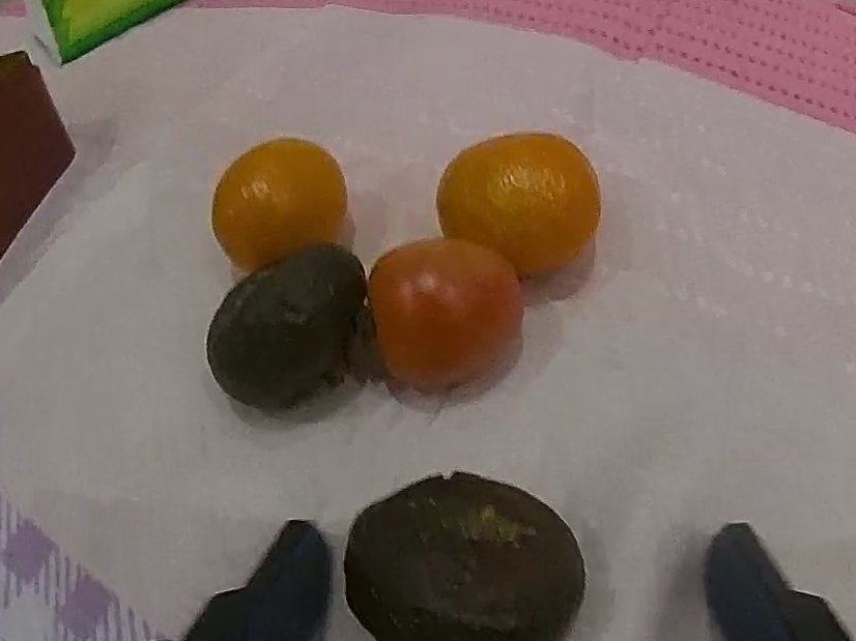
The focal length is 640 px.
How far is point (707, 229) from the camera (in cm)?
17.4
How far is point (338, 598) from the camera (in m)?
0.12
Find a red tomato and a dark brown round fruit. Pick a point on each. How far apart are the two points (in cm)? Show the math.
Red tomato: pixel (447, 302), depth ≈ 12.6 cm
Dark brown round fruit: pixel (463, 574), depth ≈ 8.9 cm
Offset across the image ≈ 4.3 cm
Depth offset = 12.6 - 8.9 = 3.7 cm
Total distance = √(offset across the image² + depth offset²) = √(4.3² + 3.7²) = 5.7 cm
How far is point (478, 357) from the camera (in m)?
0.13
